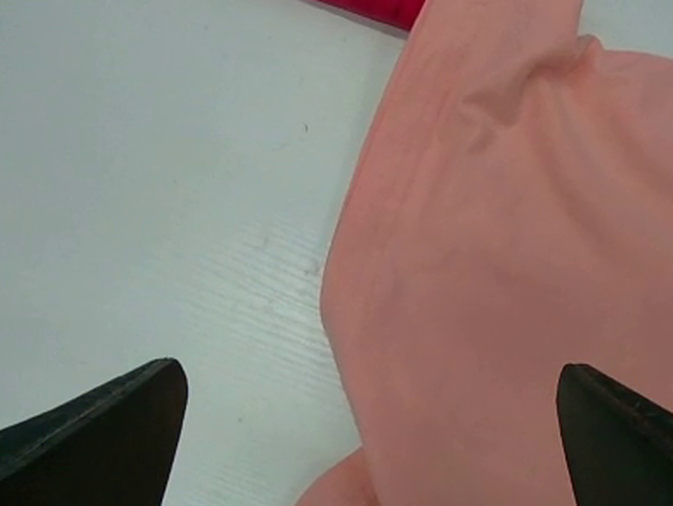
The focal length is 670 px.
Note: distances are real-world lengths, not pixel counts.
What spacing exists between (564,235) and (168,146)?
212 mm

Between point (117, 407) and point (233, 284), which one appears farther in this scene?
point (233, 284)

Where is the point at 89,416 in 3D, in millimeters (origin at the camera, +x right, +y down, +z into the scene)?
(-39, 26, 108)

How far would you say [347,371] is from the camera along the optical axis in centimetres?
32.7

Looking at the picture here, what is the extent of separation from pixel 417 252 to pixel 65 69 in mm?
219

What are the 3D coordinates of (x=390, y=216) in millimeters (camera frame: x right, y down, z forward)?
(28, -18, 343)

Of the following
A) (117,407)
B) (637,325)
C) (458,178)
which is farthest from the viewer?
(458,178)

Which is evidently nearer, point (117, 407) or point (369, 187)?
point (117, 407)

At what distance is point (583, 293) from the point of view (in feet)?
1.06

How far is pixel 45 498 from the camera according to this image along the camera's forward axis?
0.303 ft

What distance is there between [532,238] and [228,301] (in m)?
0.16

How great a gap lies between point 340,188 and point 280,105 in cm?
5.7

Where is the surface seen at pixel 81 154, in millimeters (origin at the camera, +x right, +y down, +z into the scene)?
(-135, -52, 372)

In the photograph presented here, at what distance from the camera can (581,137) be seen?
1.117 ft

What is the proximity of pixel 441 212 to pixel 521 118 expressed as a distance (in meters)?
0.07

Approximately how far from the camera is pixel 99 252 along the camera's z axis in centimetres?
35.7

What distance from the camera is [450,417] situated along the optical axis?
0.32 m

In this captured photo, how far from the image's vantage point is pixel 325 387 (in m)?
0.33

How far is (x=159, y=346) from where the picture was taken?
34.1 centimetres

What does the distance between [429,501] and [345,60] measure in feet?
0.76

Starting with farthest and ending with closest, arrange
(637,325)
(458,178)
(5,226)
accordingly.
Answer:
(5,226) → (458,178) → (637,325)

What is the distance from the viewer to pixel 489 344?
32.1 centimetres
